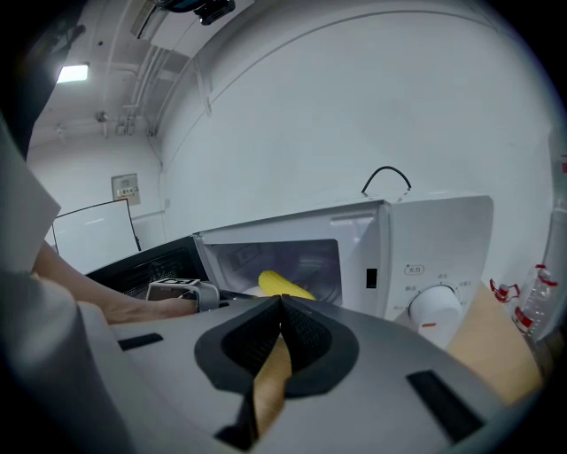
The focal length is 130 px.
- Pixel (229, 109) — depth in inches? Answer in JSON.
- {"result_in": 29.6}
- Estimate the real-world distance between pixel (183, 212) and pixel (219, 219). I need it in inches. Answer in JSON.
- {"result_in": 31.8}
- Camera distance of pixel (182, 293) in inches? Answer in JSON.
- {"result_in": 5.8}
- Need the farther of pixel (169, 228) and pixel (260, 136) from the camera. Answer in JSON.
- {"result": "pixel (169, 228)"}
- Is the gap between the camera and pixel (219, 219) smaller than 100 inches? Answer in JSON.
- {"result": true}
